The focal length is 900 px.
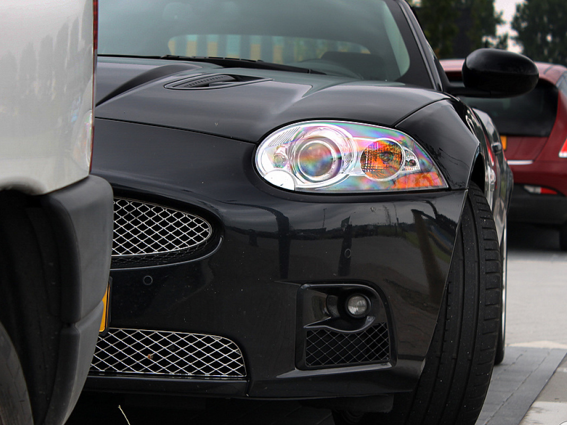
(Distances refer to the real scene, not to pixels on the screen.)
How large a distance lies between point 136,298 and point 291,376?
0.45 m

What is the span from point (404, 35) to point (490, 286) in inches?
55.2

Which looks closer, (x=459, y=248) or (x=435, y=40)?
(x=459, y=248)

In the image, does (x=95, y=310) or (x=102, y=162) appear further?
(x=102, y=162)

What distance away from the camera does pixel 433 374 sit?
102 inches

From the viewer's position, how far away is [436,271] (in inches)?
95.0

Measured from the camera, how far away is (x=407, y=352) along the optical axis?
2420mm

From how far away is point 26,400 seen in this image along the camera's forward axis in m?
1.56

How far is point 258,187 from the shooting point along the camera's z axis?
2.35 m

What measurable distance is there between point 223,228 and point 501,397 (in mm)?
1855

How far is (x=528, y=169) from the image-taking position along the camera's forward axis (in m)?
8.24

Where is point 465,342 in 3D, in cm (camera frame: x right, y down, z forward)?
(53, 38, 261)

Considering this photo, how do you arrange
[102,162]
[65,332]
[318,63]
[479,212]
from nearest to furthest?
[65,332] < [102,162] < [479,212] < [318,63]

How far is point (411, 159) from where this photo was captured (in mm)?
2473

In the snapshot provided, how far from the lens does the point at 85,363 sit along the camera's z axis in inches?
67.0

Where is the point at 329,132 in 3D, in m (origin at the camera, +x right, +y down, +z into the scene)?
(0.12, -0.22, 2.46)

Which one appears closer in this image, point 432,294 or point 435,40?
point 432,294

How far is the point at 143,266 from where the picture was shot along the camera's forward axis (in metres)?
2.31

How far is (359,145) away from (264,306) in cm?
51

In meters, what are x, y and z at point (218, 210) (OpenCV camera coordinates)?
(-0.17, -0.01, 2.30)

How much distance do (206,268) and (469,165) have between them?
2.78 feet

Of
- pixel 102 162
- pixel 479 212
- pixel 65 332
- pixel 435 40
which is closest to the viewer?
pixel 65 332

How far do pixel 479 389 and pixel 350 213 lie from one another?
0.74 m
